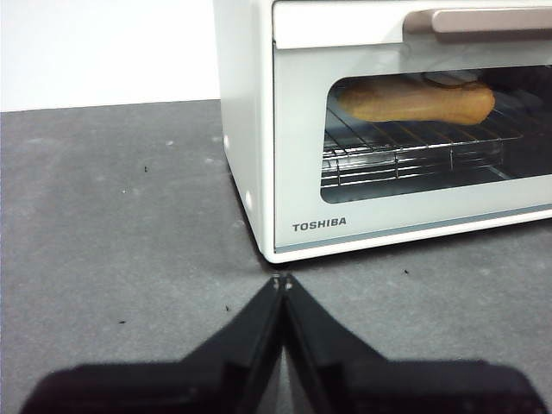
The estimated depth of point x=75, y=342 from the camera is 25.2 cm.
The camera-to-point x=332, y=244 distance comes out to 29.4 cm.
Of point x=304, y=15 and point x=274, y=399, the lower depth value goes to point x=274, y=399.
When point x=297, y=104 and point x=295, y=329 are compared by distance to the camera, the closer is point x=295, y=329.
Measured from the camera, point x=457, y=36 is 22.3 cm away.
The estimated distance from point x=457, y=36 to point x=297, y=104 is 9.8 cm.
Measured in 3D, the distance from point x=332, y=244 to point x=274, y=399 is 19.4 cm.
